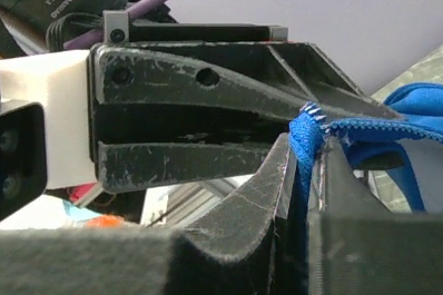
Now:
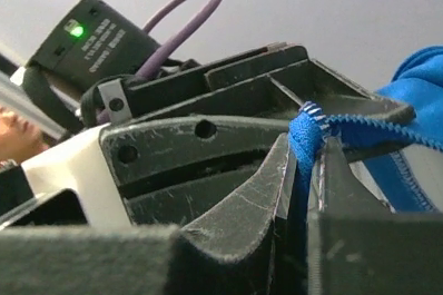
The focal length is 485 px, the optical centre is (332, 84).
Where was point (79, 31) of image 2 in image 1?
moved
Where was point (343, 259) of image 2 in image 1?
on the gripper
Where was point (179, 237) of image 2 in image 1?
on the gripper
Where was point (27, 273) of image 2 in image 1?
on the gripper
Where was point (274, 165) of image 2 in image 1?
on the gripper
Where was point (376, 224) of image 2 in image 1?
on the gripper
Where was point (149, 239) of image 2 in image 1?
on the gripper
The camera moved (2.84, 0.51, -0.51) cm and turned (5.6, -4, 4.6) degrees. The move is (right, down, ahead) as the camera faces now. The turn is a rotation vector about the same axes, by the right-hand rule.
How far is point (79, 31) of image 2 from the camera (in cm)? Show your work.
In image 1: it moved, so can't triangulate
Estimated depth ≈ 26.9 cm
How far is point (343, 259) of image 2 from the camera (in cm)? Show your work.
In image 1: it moves with the camera, so can't triangulate
Estimated depth ≈ 3.2 cm
